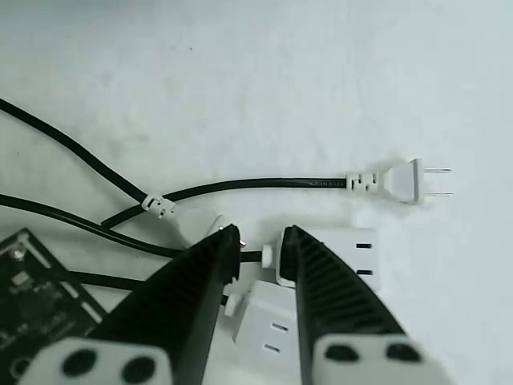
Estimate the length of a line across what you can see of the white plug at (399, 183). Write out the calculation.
Actual span ≈ 2.0 cm
Edge pixels: (395, 165), (404, 202)
Apparent span = √((404 - 395)² + (202 - 165)²) = 38 px
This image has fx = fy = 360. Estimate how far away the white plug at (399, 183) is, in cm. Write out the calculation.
Distance = focal length · actual span / apparent span = 360 · 2.0 / 38 = 18.9 cm
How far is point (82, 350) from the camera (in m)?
0.078
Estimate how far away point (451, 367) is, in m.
0.183
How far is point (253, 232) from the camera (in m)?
0.193
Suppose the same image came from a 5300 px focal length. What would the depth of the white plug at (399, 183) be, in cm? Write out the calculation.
Distance = focal length · actual span / apparent span = 5300 · 2.0 / 38 = 278.9 cm
